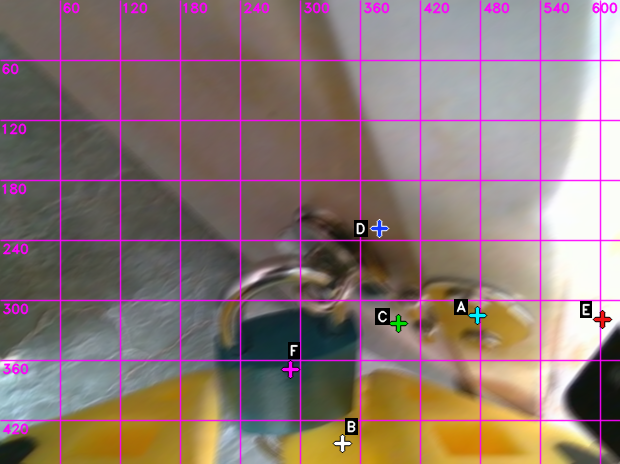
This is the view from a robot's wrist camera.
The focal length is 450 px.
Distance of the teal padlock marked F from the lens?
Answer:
about 3.3 inches
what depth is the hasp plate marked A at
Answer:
about 2.7 inches
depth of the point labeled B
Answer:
about 3.8 inches
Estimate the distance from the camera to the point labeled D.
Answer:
about 2.6 inches
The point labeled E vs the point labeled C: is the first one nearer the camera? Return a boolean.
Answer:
false
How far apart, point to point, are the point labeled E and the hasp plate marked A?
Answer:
about 23.0 inches
